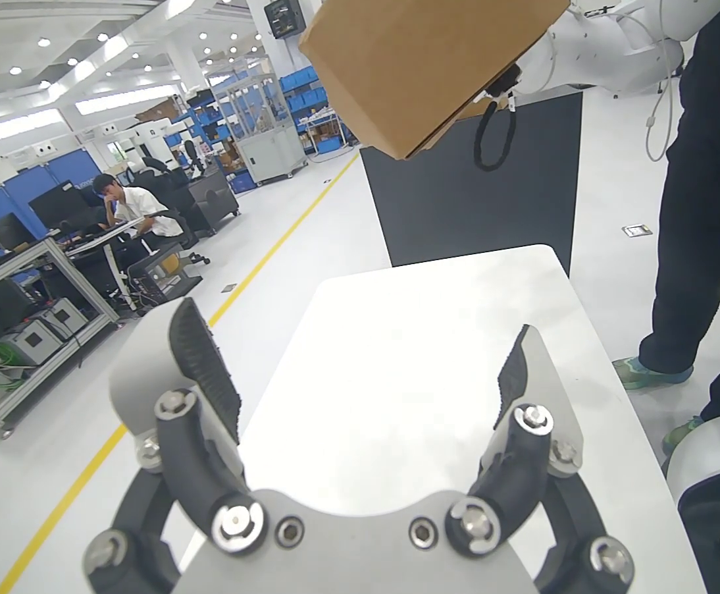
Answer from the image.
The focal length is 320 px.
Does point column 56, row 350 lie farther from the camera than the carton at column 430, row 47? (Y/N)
Y

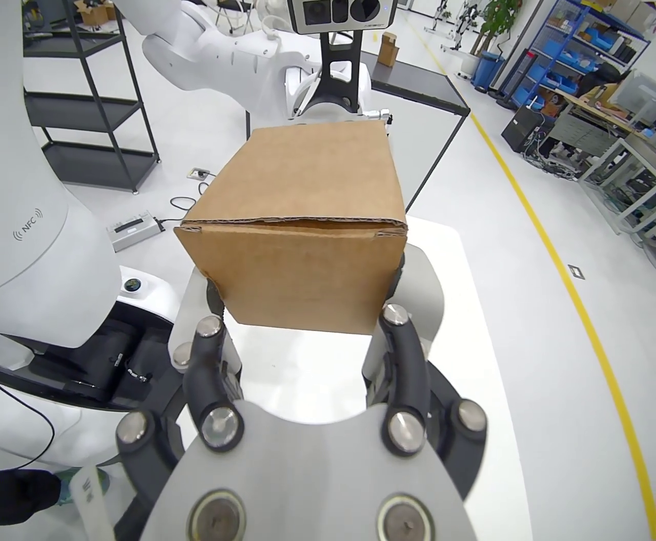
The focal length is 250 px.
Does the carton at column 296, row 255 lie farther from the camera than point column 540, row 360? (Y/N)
N

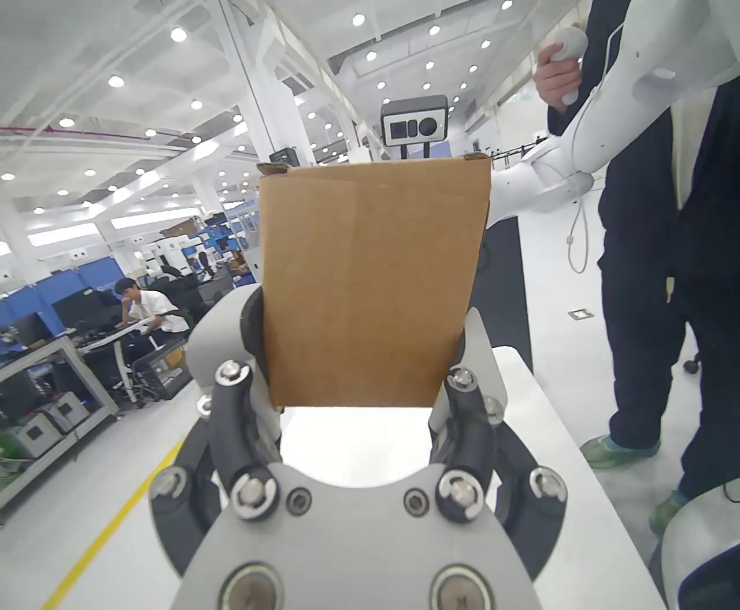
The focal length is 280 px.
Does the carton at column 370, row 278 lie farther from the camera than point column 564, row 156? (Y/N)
N

